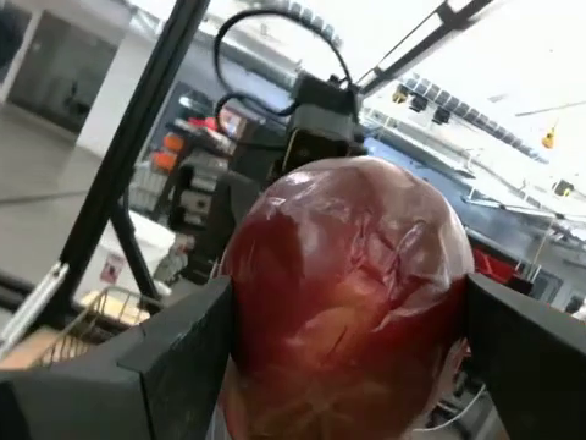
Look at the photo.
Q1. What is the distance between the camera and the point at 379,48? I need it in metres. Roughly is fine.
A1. approx. 3.7 meters

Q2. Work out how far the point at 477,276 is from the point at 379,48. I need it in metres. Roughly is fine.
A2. approx. 4.0 meters

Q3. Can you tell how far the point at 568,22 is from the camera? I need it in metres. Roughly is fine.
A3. approx. 2.6 meters

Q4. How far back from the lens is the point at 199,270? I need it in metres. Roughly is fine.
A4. approx. 3.3 meters

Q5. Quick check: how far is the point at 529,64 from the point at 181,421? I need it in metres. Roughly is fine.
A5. approx. 3.9 meters

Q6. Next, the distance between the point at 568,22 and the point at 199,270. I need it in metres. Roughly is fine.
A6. approx. 3.3 meters

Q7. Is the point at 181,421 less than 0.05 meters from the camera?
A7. no

